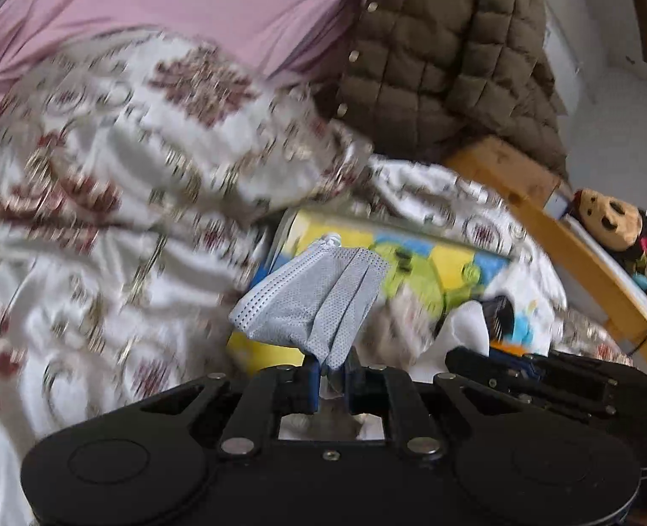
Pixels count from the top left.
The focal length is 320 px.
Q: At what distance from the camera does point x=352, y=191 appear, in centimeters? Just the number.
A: 50.3
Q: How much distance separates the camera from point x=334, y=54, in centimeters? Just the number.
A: 78.1
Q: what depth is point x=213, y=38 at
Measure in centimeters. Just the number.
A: 58.5
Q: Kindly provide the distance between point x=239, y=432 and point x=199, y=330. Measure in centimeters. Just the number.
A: 22.3
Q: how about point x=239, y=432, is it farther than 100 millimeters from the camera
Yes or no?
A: no
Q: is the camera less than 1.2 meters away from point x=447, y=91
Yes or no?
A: yes
